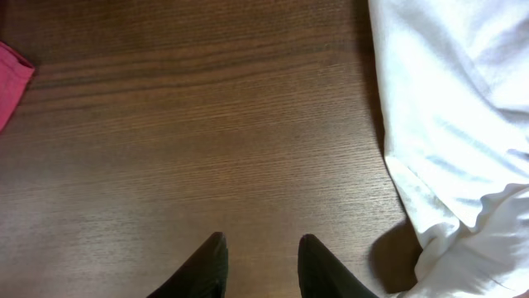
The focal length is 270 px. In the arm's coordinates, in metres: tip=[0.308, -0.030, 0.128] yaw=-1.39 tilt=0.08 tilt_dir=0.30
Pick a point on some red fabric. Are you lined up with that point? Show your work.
Red fabric: pixel (17, 69)
Spot straight below the gripper: (264, 133)
Gap right in the picture ~ -0.195 m
Gap up in the picture ~ 0.051 m
Picture right, in the arm's axes = (cos(yaw), sin(yaw)) = (cos(-1.39), sin(-1.39)) = (0.180, -0.984)
Picture up, in the arm's axes = (-sin(yaw), cos(yaw)) = (0.984, 0.180)
Move = gap right * picture right + gap up * picture up = -0.195 * (0.180, -0.984) + 0.051 * (0.984, 0.180) = (0.015, 0.201) m
Goal = tip + move = (0.308, -0.030) + (0.015, 0.201) = (0.323, 0.171) m
Distance to move = sqrt(0.015**2 + 0.201**2) = 0.202 m
Lined up (within 0.02 m)? 0.202 >= 0.02, so no
